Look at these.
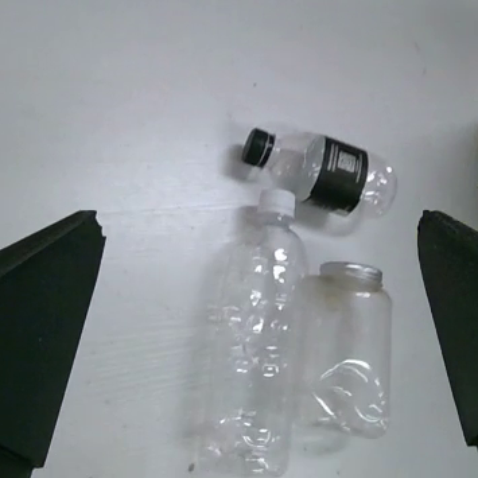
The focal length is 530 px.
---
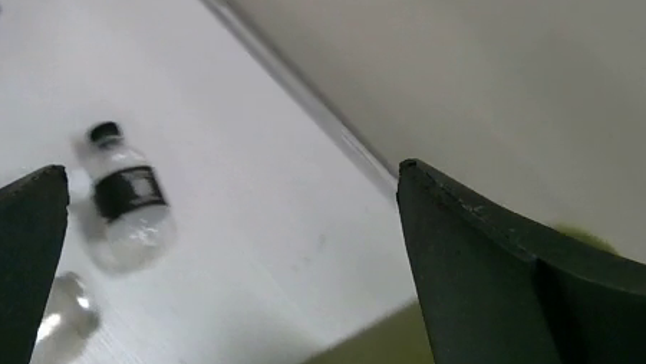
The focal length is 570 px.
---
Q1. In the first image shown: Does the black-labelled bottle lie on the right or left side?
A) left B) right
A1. B) right

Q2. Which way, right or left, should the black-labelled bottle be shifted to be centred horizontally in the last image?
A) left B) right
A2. B) right

